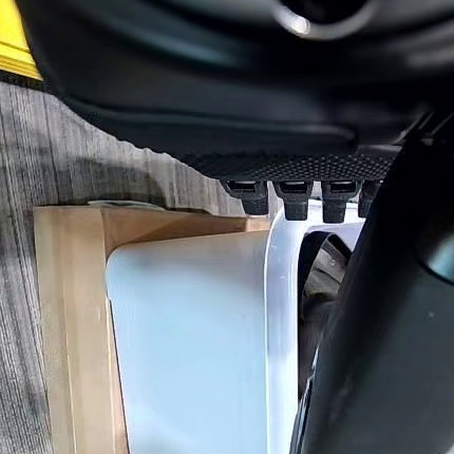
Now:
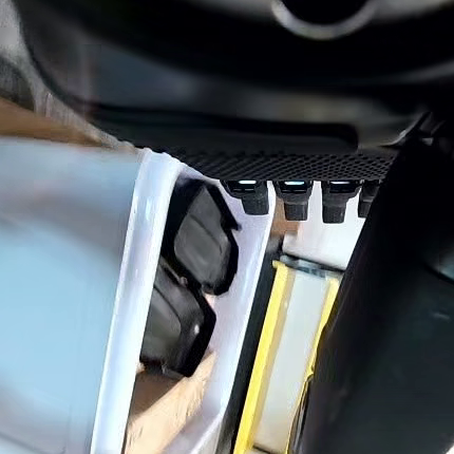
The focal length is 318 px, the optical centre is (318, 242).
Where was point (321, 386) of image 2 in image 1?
on the gripper
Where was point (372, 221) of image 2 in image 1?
on the gripper
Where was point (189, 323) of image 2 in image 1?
hidden
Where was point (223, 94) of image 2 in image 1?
on the gripper
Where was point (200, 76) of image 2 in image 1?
on the gripper
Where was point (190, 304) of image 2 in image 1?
hidden
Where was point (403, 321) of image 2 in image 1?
on the gripper
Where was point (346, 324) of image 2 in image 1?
on the gripper
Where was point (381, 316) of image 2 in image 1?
on the gripper
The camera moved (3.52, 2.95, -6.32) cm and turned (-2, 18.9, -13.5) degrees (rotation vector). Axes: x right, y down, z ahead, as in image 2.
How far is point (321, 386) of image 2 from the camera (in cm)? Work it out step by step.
Match in image 1: it moves with the camera, so can't triangulate
Depth ≈ 8.6 cm
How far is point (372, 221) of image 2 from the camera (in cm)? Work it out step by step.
Match in image 1: it moves with the camera, so can't triangulate
Depth ≈ 7.1 cm
